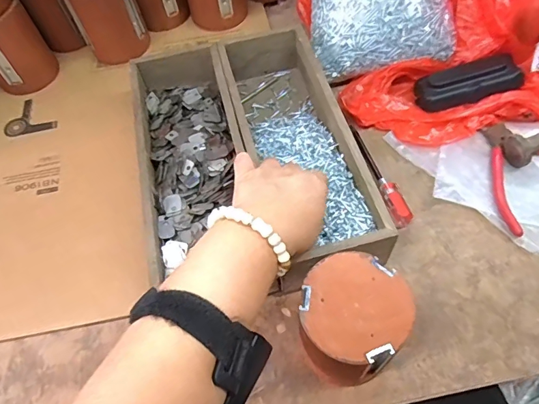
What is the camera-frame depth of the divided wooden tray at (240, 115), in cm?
42.3
